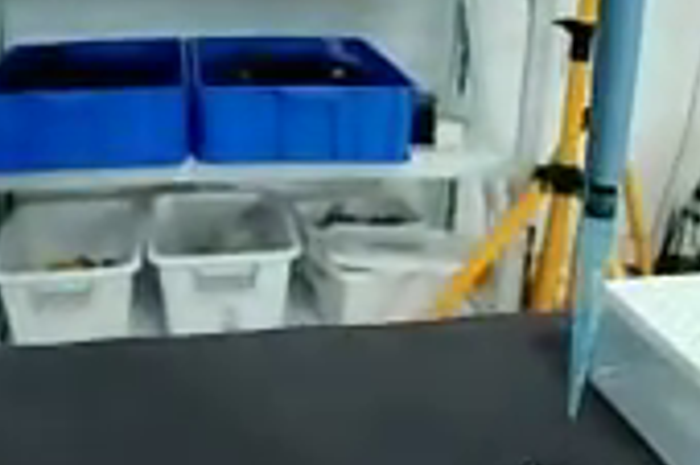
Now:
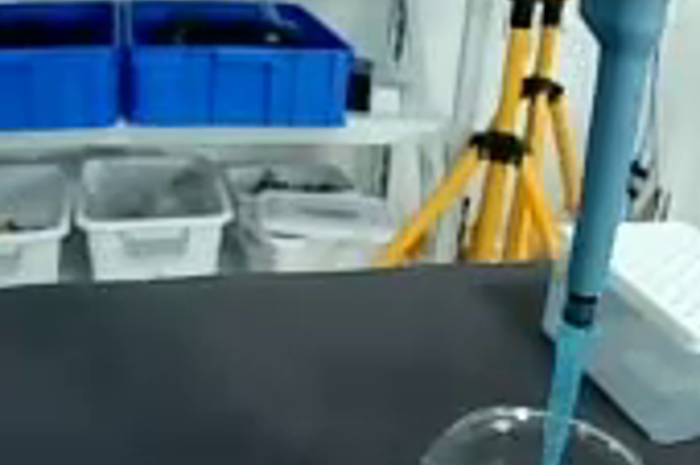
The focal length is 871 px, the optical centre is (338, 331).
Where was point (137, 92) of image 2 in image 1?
[205, 129]
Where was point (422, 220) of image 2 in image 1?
[487, 251]
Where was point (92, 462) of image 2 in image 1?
out of view
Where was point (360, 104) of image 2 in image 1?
[424, 139]
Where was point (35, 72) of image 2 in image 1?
[104, 111]
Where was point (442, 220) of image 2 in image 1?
[507, 251]
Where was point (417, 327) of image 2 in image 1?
[471, 377]
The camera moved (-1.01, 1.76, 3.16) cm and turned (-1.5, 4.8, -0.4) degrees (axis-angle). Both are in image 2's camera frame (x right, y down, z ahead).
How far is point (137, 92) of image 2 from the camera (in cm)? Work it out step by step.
Match in image 1: (205, 129)
Lens distortion: too large to triangulate
Depth by eye ≈ 148.1 cm
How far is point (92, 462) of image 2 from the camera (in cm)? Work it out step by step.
Match in image 1: out of view, so can't triangulate
Depth by eye ≈ 37.0 cm
